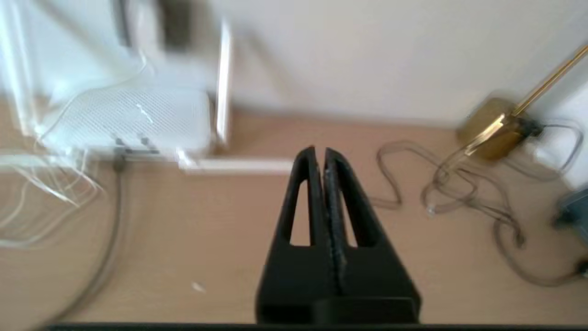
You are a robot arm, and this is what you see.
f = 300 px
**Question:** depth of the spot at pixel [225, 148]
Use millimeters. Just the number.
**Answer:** 499

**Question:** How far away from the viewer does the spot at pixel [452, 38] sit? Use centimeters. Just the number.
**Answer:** 49.7

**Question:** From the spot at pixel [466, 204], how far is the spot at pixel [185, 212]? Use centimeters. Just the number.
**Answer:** 49.6

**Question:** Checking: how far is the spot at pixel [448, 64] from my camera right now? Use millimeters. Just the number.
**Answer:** 541

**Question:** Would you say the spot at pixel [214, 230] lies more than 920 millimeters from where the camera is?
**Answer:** No.

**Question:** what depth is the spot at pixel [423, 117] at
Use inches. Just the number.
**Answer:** 25.6

